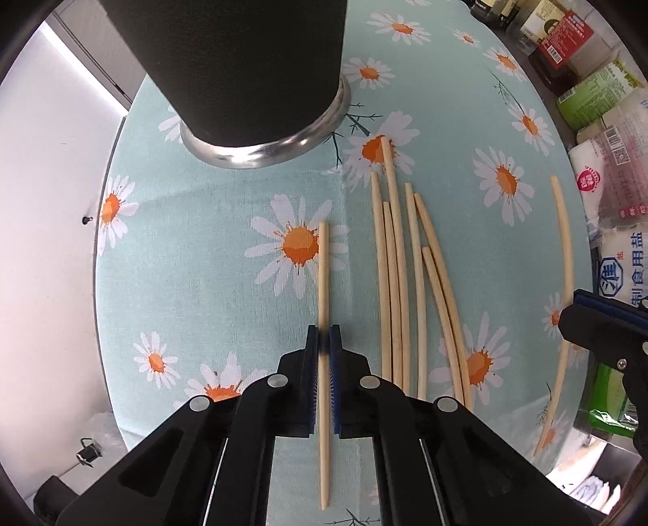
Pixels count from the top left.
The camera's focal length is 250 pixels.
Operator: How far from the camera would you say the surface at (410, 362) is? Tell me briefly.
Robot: Close to 13cm.
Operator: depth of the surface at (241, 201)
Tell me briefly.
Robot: About 13cm.
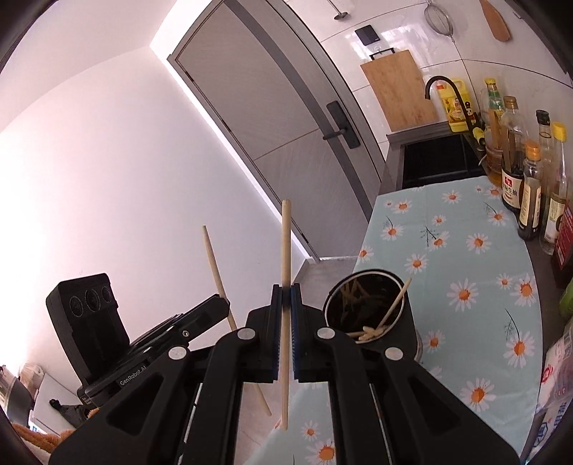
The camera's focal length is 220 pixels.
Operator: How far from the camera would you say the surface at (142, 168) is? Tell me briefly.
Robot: Close to 108cm.
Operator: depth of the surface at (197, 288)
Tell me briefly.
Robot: About 130cm.
